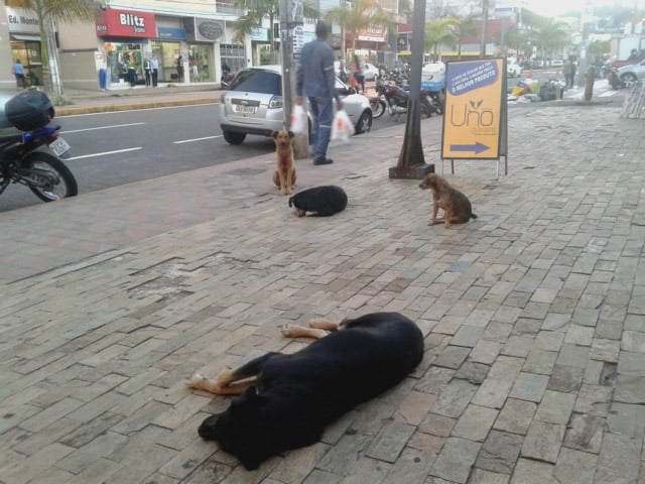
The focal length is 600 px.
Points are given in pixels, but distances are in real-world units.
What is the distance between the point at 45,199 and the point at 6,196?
1.02 meters

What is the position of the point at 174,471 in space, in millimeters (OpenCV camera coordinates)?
(-600, 932, 2439)

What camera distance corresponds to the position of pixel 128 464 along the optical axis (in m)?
2.50

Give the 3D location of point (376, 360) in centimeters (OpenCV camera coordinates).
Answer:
(25, 55, 276)

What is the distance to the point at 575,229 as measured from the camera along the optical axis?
218 inches

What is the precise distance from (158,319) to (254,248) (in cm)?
159

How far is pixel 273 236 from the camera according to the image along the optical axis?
19.0 feet

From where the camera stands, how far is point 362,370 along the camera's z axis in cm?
269

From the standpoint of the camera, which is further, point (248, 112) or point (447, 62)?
point (248, 112)

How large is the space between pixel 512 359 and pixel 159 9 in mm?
37079

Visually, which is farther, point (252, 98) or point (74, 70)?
point (74, 70)

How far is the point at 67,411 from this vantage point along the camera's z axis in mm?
2922

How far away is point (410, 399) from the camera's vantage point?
9.48 ft

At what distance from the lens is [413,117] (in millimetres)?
8195

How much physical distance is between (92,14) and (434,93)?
12555mm

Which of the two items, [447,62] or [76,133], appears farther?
[76,133]

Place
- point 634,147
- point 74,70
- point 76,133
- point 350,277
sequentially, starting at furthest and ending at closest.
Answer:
1. point 74,70
2. point 76,133
3. point 634,147
4. point 350,277

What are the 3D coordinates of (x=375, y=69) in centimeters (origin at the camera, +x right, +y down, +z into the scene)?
(384, -1254, 4353)

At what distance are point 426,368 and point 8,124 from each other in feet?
20.2

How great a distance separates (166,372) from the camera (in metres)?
3.25

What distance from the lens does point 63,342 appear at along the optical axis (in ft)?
12.1

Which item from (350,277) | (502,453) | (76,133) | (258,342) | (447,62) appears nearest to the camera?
(502,453)

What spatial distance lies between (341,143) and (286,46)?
8.83 feet
